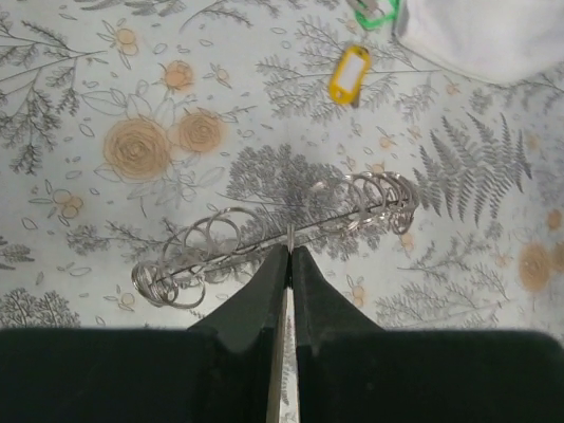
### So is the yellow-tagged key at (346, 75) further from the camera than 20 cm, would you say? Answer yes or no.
Yes.

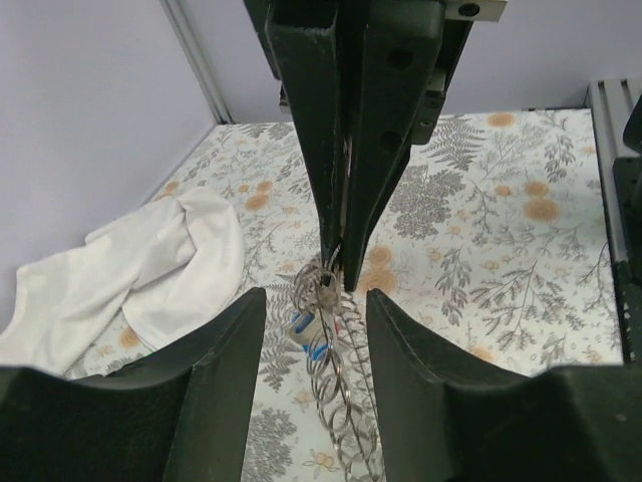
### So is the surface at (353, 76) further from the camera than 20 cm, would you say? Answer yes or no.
No.

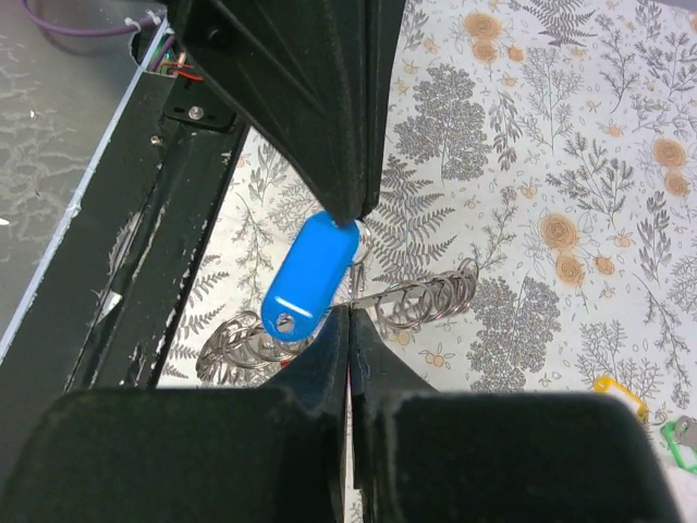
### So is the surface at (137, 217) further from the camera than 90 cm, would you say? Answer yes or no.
No.

